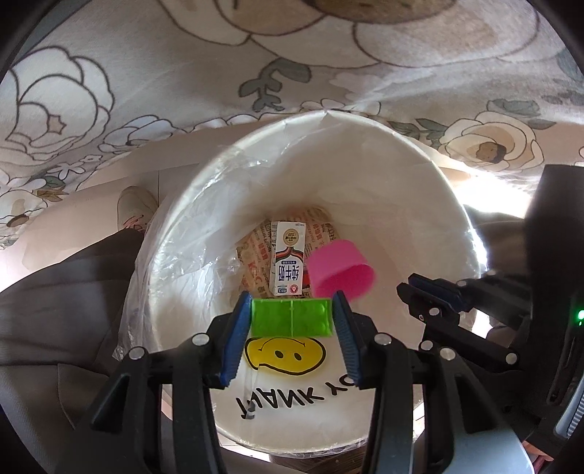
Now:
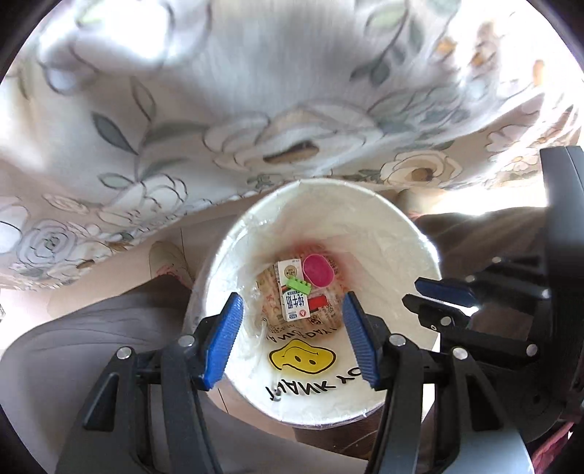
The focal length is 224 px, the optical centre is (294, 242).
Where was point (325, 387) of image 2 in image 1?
[311, 397]
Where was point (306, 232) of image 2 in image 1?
[310, 193]
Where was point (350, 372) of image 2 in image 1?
[343, 380]
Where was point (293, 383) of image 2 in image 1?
[271, 392]
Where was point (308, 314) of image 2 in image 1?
[300, 291]
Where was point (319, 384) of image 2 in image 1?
[304, 391]
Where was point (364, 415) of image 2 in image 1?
[356, 444]
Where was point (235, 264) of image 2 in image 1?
[205, 229]
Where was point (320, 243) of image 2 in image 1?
[324, 208]
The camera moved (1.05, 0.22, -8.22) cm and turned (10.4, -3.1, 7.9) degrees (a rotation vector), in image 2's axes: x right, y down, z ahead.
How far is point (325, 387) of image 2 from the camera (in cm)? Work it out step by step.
Same point in image 1: (311, 397)
Lens distortion: too large to triangulate
Depth ≈ 23.5 cm
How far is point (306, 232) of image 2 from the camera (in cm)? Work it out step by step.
Same point in image 1: (310, 193)
Lens distortion: small
Without the rotation = (310, 193) rotated by (-10.4, 3.1, -7.9) degrees = (318, 232)
Shift in x = 318 - 306 = 12 px
Pixels from centre = 318 - 294 = 24 px
Depth = (focal length · move right - pixels from centre · move ahead) / shift = (224 · 1.05 - 24 · (-8.22)) / 12 = (235.2 - (-197.28)) / 12 = 432.48 / 12 = 36.0 cm
